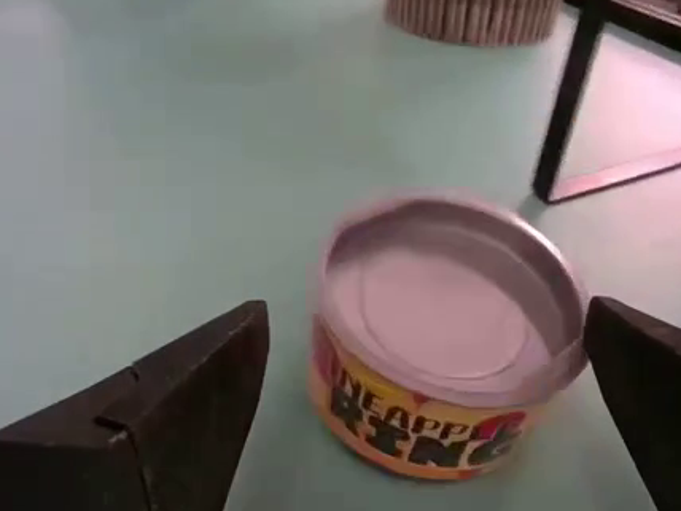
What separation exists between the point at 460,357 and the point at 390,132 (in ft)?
0.537

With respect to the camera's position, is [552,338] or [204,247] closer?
[552,338]

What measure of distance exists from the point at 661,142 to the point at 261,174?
0.661 ft

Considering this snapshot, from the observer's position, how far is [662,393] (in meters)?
0.078

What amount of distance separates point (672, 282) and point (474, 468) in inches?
4.45

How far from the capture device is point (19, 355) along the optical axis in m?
0.152

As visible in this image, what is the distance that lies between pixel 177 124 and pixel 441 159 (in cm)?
12.7

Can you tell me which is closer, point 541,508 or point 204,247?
point 541,508

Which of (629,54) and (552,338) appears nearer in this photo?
(552,338)

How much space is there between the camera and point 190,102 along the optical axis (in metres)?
0.273

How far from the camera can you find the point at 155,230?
193 millimetres

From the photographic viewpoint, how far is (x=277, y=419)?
0.136m

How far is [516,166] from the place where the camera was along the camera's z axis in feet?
0.756

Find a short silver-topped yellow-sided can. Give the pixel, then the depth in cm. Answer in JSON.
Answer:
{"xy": [446, 331], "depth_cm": 11.5}

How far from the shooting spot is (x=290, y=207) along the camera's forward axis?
0.672 feet

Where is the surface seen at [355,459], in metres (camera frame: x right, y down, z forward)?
(0.004, 0.049, 0.127)

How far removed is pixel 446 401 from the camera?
0.311 ft

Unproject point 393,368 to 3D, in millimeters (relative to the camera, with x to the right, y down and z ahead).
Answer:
(10, 21, 98)
